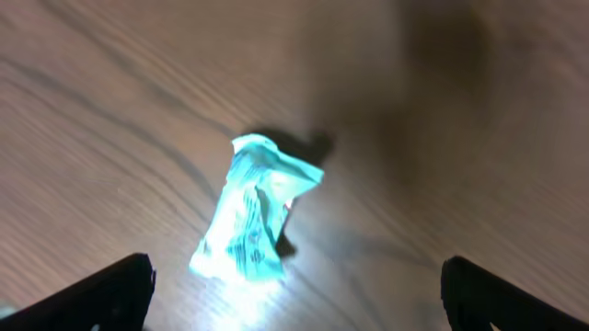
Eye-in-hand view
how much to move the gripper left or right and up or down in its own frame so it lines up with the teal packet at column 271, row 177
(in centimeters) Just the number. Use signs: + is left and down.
[1.7, 2.7]
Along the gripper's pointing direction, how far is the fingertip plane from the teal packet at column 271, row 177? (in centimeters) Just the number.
11.4
